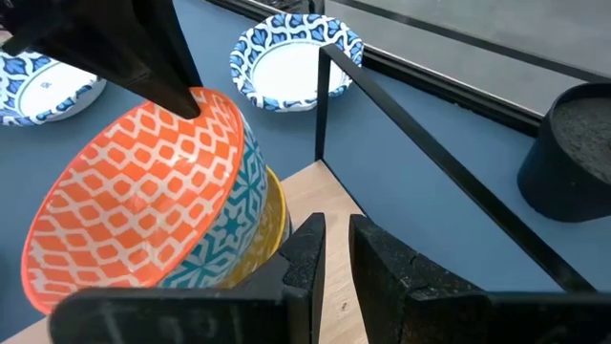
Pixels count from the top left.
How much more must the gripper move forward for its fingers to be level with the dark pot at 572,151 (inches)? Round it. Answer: 6
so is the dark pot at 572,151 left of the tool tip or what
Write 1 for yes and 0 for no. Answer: 0
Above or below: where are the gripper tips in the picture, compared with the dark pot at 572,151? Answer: below
